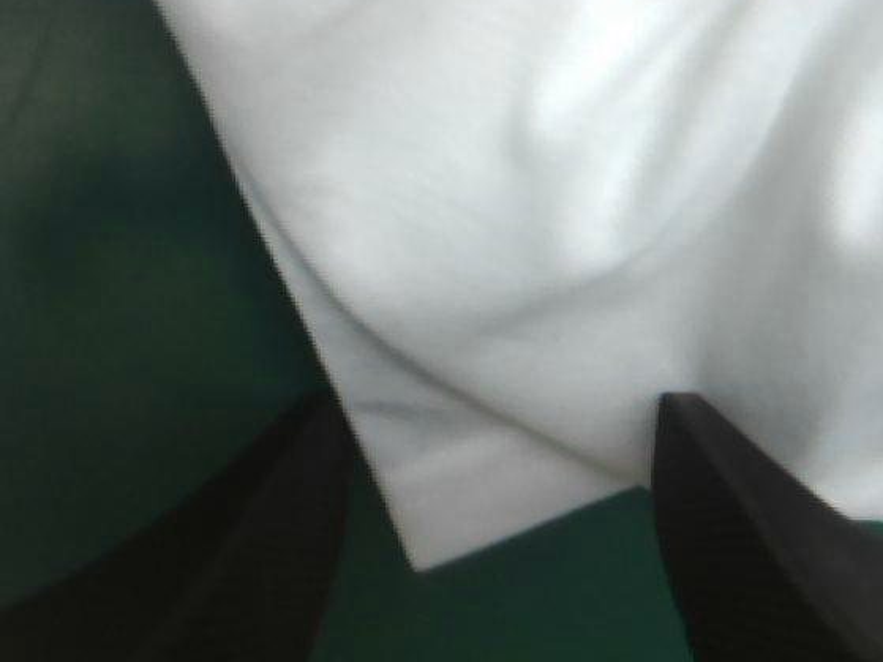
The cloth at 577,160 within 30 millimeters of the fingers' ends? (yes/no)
no

